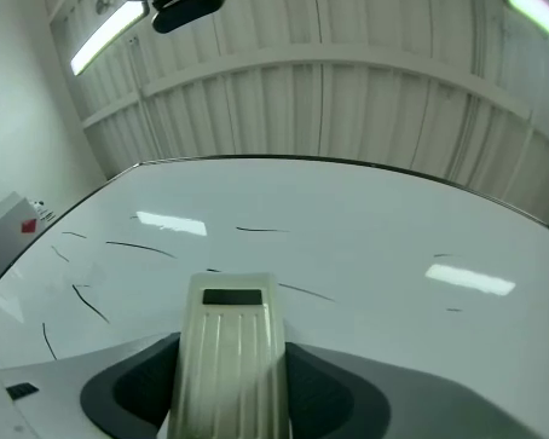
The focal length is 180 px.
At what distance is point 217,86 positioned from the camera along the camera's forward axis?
50.51 inches

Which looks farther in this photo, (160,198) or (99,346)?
(160,198)

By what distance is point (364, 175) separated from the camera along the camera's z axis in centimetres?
29.7

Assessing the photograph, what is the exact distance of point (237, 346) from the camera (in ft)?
0.275

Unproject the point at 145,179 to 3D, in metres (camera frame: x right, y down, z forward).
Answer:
(-0.291, -0.103, 0.359)

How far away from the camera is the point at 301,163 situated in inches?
13.50

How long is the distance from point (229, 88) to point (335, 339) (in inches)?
64.95

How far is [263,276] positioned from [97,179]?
2.902m

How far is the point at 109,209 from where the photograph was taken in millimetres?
266

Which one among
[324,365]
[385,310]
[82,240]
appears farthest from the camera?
[82,240]

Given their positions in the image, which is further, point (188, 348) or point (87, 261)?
point (87, 261)

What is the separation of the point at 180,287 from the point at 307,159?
1.052ft

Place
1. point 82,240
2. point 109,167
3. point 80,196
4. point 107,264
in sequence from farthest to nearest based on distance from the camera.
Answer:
point 109,167 > point 80,196 > point 82,240 > point 107,264

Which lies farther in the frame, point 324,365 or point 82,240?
point 82,240

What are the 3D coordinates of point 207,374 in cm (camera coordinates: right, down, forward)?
(-3.3, 8.2, 7.1)

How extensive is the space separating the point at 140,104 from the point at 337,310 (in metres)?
2.134

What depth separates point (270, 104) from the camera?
4.240ft

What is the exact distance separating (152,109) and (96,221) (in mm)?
1855

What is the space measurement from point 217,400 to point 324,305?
9.4 cm

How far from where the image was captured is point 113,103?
1.312 m

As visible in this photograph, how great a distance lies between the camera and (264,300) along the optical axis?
0.330 feet

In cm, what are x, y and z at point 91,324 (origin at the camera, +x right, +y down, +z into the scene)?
(-16.6, 9.2, 9.7)

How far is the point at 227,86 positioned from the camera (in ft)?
4.155
